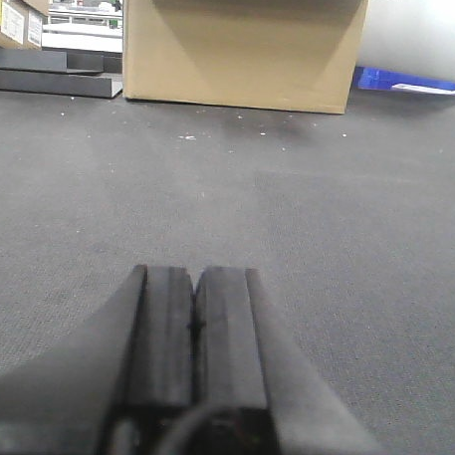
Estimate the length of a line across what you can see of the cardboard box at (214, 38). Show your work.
True span ~ 43.8 cm
Endpoints: (125, 32), (357, 48)
Span in pixels = sqrt((357 - 125)**2 + (48 - 32)**2) = 233 px
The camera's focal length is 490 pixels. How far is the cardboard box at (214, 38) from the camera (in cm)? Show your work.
Depth = focal length * true span / span in pixels = 490 * 43.8 / 233 = 92.1 cm
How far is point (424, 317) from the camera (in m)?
0.360
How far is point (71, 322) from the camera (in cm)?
31.7
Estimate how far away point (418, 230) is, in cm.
49.9
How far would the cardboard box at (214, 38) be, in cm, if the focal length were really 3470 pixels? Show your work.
Depth = focal length * true span / span in pixels = 3470 * 43.8 / 233 = 652.3 cm
